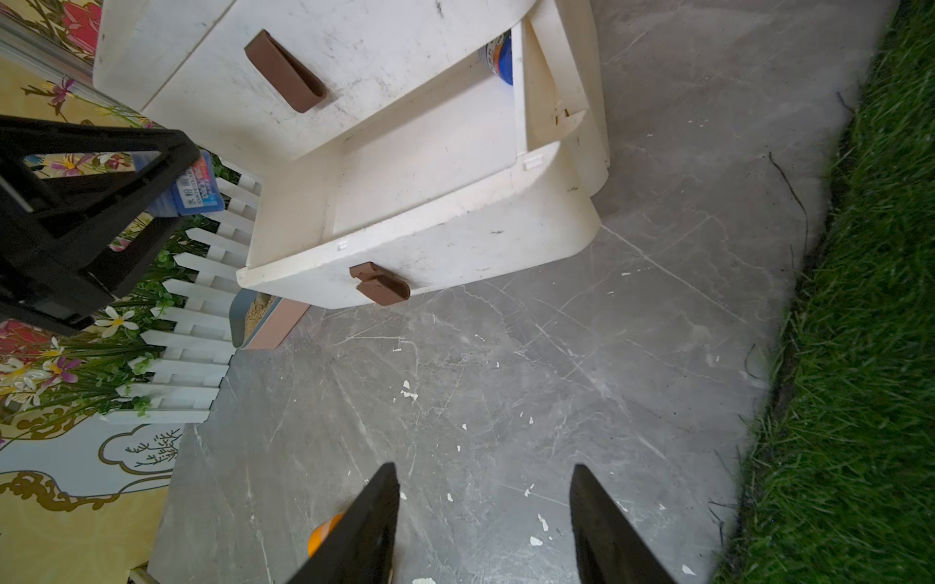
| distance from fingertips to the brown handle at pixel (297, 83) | 9.1 in |
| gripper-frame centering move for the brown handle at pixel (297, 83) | left by 4.4 in and up by 4.2 in |
